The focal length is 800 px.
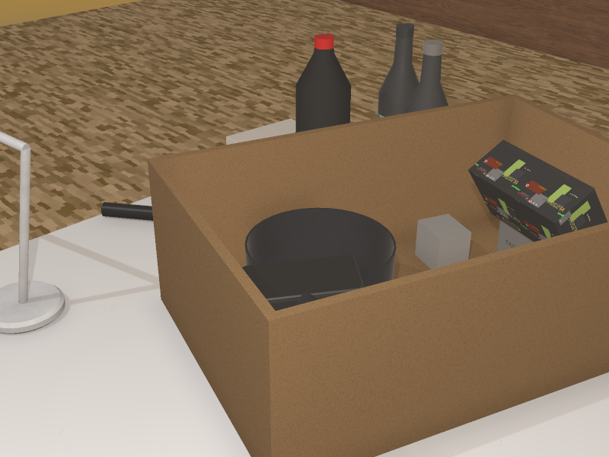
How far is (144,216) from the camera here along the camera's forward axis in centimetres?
134.0

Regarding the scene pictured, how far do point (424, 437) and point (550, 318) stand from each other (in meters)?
0.20

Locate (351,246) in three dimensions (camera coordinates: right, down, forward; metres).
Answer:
(0.068, 0.026, 1.154)

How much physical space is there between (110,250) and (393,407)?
23.45 inches

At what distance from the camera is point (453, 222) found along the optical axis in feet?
4.00

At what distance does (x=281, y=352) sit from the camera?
74.9cm

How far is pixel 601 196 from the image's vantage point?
1.13 metres

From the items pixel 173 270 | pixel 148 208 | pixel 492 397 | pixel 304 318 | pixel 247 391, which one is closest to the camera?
pixel 304 318

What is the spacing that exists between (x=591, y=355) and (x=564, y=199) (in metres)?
0.19

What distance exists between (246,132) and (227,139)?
4.0 centimetres

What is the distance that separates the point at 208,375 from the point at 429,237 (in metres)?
0.41

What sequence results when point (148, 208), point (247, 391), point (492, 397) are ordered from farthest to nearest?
point (148, 208) → point (492, 397) → point (247, 391)

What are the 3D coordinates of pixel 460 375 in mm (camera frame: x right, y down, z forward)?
(173, 163, 882)

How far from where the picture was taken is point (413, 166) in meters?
1.23

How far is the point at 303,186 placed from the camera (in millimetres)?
1153

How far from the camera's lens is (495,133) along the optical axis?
4.171ft

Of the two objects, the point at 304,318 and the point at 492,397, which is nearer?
the point at 304,318

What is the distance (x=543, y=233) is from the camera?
1050 mm

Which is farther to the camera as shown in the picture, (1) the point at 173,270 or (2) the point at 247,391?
(1) the point at 173,270

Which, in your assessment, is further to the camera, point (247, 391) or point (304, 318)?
point (247, 391)

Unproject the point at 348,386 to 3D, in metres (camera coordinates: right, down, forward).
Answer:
(0.044, 0.161, 0.810)

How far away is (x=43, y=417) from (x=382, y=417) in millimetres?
397

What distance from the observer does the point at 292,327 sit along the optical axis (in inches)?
29.18
